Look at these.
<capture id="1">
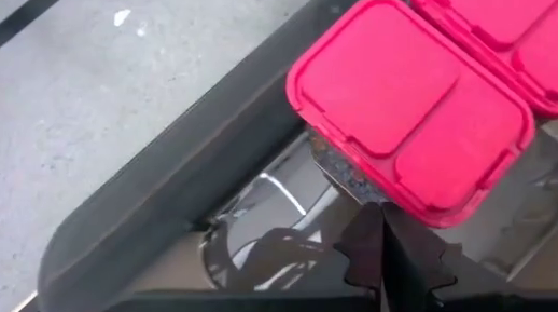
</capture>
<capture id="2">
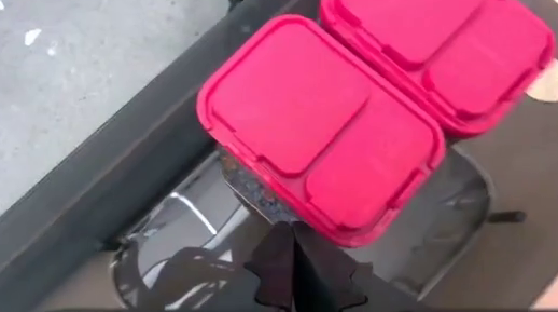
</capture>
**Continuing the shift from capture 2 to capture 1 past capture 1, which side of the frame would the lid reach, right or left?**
right

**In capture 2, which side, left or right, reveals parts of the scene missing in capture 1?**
right

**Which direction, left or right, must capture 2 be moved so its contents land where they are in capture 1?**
right

